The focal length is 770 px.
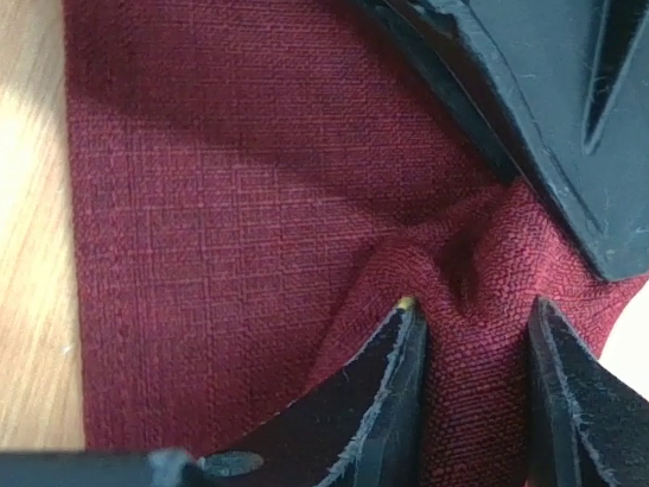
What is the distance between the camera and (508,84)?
0.117m

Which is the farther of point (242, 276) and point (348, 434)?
point (242, 276)

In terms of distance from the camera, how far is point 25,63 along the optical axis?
0.512 feet

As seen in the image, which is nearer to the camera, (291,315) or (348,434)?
(348,434)

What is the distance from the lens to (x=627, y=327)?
0.620ft

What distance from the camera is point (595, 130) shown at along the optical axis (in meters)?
0.129

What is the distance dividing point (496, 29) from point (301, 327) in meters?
0.078

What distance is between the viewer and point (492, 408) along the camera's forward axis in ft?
0.442

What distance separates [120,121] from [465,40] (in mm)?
77

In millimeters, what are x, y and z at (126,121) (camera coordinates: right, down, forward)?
(-37, -24, 159)

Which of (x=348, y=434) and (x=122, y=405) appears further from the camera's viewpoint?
(x=122, y=405)

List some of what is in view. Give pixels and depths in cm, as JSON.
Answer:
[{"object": "napkin", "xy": [228, 146], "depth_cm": 16.3}]

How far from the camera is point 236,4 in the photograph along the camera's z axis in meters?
0.161

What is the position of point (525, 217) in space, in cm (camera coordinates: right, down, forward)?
(3.9, -0.5, 14.4)

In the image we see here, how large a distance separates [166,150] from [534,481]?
0.094 meters

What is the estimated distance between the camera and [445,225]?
0.164 m

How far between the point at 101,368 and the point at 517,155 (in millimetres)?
89

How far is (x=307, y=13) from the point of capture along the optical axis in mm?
165
